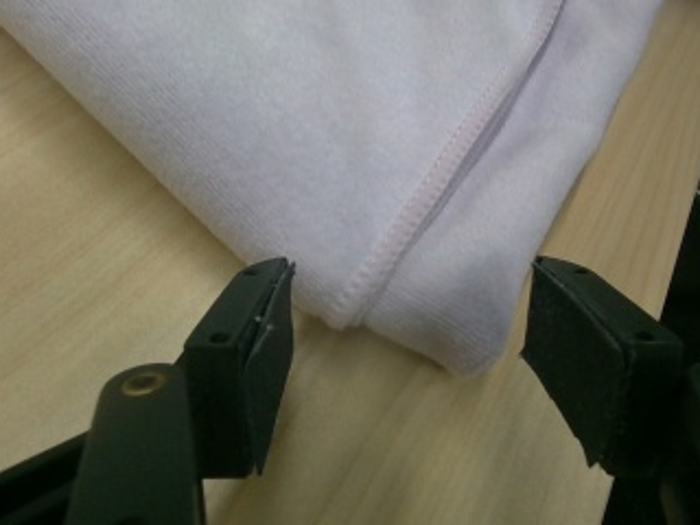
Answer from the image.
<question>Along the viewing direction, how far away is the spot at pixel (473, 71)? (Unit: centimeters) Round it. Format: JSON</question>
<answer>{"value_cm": 17}</answer>
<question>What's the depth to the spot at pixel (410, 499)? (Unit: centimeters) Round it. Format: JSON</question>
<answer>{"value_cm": 12}</answer>
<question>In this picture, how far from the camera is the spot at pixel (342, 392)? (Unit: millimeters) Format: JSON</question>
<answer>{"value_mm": 127}</answer>
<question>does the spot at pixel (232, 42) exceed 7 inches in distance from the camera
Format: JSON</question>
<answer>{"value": false}</answer>
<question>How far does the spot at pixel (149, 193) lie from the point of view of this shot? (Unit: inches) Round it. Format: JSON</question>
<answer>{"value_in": 6}</answer>
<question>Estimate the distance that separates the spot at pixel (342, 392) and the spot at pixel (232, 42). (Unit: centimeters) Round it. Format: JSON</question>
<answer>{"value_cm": 9}</answer>
